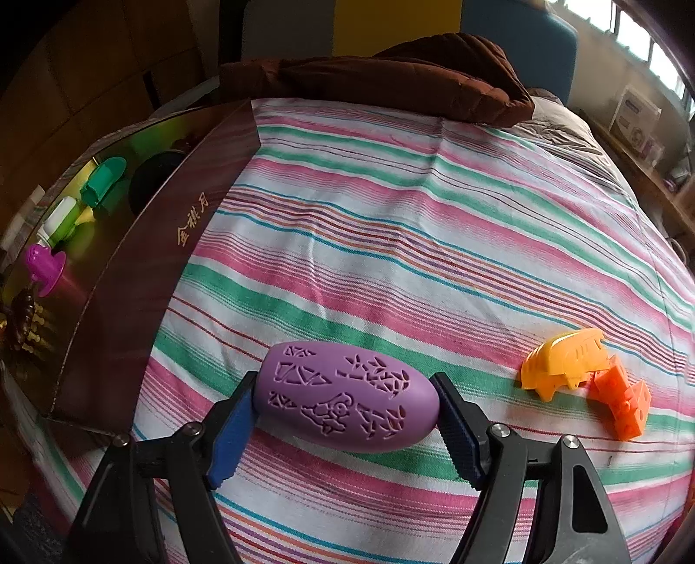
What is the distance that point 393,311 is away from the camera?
138 mm

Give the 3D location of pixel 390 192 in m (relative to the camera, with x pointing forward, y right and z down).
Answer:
(0.184, 0.033, -0.082)

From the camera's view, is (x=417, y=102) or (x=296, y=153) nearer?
(x=296, y=153)

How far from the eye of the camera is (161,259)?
0.121 meters

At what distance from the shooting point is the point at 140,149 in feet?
0.708

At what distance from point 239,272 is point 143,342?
0.233ft

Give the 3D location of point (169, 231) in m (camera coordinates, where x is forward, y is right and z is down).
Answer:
(0.123, -0.100, -0.041)

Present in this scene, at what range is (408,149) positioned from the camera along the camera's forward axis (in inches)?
8.52

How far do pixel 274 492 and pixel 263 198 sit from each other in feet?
0.612

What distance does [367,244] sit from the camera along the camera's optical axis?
16.0 centimetres

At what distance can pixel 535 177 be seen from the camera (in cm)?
20.8

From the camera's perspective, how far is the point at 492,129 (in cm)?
25.3

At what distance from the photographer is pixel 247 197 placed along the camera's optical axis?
0.595 ft

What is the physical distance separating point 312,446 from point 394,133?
0.911 feet

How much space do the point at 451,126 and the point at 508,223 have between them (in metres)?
0.165

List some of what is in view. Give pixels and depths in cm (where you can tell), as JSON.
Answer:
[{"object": "orange block toy", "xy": [621, 401]}, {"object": "yellow-orange toy", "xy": [560, 362], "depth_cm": 9.6}, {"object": "brown blanket", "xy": [382, 78], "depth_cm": 23.6}, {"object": "box", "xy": [143, 269], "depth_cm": 10.8}]

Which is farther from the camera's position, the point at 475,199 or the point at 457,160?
the point at 457,160

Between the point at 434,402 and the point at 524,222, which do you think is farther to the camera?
the point at 524,222
